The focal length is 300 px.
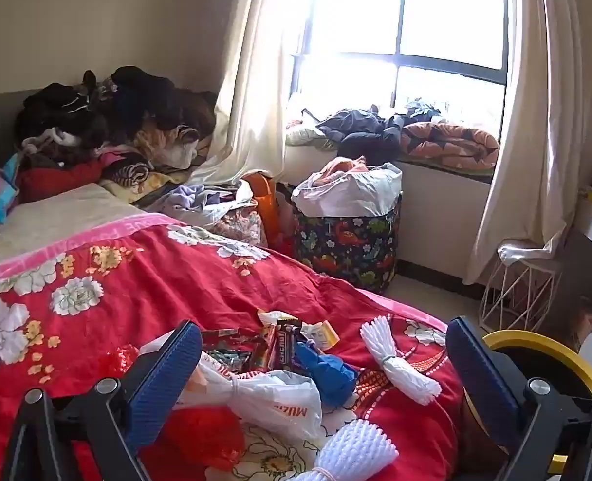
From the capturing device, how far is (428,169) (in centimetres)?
142.7

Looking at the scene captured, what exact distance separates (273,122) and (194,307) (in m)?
1.57

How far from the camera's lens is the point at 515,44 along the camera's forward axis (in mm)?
894

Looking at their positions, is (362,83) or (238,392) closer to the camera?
(238,392)

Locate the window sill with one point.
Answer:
[458,173]

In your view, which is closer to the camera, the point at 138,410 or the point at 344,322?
the point at 138,410

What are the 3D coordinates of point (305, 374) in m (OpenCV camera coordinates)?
(0.009, 0.147, 0.306)

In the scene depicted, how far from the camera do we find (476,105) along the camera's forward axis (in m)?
1.72

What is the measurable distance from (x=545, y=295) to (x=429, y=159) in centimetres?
91.3

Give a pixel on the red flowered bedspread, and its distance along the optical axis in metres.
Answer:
(76,322), 0.344 metres

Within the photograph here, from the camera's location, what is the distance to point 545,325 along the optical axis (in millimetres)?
1122

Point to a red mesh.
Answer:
(208, 434)

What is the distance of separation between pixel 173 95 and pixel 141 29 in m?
1.09

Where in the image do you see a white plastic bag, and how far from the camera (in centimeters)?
(271, 402), 23.3 centimeters

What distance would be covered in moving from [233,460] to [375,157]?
1.51 meters

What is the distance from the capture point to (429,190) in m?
1.45

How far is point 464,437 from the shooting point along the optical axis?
27.6 centimetres

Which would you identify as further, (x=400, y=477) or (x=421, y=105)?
(x=421, y=105)

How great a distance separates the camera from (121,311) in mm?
384

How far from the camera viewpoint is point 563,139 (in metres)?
0.82

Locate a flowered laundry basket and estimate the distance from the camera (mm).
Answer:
(349, 235), 1278 mm

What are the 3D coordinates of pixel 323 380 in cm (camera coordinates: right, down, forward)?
(2.7, 14.3, 28.2)
